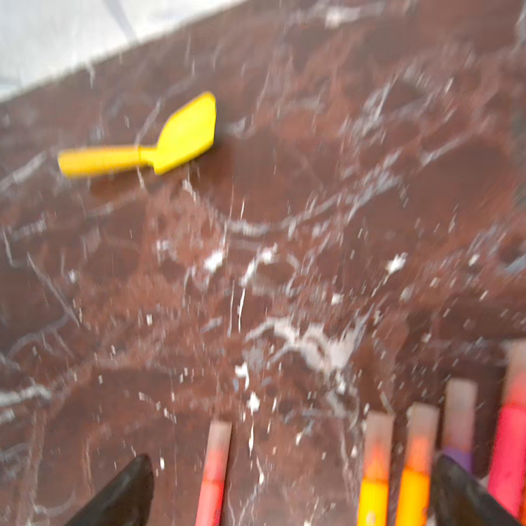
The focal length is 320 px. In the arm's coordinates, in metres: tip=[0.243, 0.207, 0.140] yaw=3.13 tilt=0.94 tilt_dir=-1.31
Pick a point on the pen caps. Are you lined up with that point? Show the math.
Pen caps: pixel (379, 426)
Spot straight below the gripper: (354, 454)
Gap right in the picture ≈ 0.018 m
Gap up in the picture ≈ 0.015 m
Picture right, in the arm's axes = (cos(yaw), sin(yaw)) = (cos(3.13), sin(3.13)) = (-1.000, 0.012)
Picture up, in the arm's axes = (-sin(yaw), cos(yaw)) = (-0.012, -1.000)
Move = gap right · picture right + gap up · picture up = 0.018 · (-1.000, 0.012) + 0.015 · (-0.012, -1.000) = (-0.018, -0.015) m
New position = tip + move = (0.243, 0.207) + (-0.018, -0.015) = (0.225, 0.192) m
Length of the move = √((-0.018)² + (-0.015)²) = 0.023 m
Lined up (within 0.02 m)? 0.023 ≥ 0.02, so no
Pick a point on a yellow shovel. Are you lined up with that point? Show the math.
Yellow shovel: pixel (185, 136)
Spot straight below the gripper: (354, 454)
Gap right in the picture ≈ -0.150 m
Gap up in the picture ≈ 0.288 m
Picture right, in the arm's axes = (cos(yaw), sin(yaw)) = (cos(3.13), sin(3.13)) = (-1.000, 0.012)
Picture up, in the arm's axes = (-sin(yaw), cos(yaw)) = (-0.012, -1.000)
Move = gap right · picture right + gap up · picture up = -0.150 · (-1.000, 0.012) + 0.288 · (-0.012, -1.000) = (0.147, -0.290) m
New position = tip + move = (0.243, 0.207) + (0.147, -0.290) = (0.390, -0.083) m
Length of the move = √(0.147² + (-0.290)²) = 0.325 m
Lined up (within 0.02 m)? 0.325 ≥ 0.02, so no
